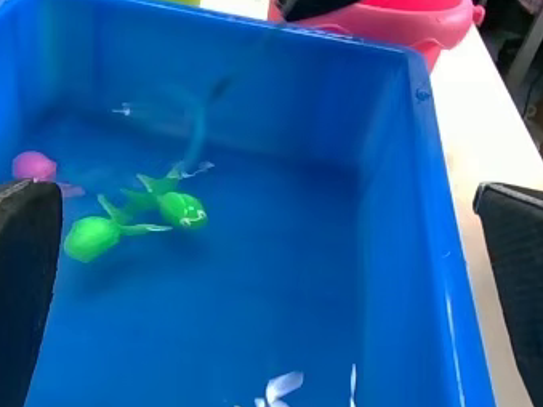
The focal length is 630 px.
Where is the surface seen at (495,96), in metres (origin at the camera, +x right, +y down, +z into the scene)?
(0.166, -0.079, 0.483)

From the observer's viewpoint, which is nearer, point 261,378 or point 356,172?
point 261,378

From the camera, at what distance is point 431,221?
0.193 m

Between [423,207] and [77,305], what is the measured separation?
0.126 m

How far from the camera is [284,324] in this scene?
0.770 ft

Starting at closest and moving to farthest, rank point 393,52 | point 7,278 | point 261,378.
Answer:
point 7,278, point 261,378, point 393,52

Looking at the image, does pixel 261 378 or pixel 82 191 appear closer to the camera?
pixel 261 378

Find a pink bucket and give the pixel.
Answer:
(396, 7)

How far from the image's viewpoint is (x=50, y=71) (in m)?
0.312

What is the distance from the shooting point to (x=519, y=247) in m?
0.089

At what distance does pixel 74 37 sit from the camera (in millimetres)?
304

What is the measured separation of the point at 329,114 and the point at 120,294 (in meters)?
0.134

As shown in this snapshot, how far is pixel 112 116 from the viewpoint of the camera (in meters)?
0.322

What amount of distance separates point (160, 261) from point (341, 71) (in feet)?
0.391

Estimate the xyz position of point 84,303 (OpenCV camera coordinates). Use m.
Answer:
(-0.069, 0.037, 0.225)

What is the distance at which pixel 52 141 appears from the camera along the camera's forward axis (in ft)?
1.009

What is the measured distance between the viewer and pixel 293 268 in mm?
261

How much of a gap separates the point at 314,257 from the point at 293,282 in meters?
0.020
